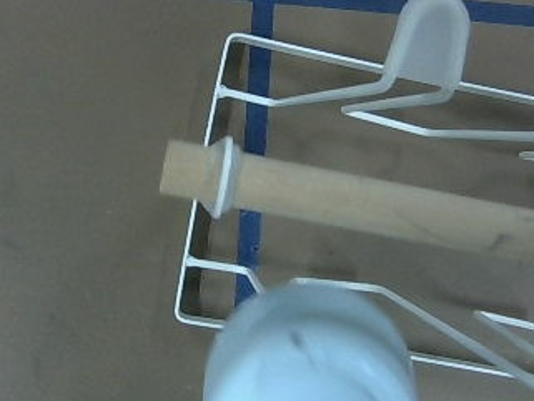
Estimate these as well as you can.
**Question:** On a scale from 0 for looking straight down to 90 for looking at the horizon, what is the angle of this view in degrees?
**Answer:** 6 deg.

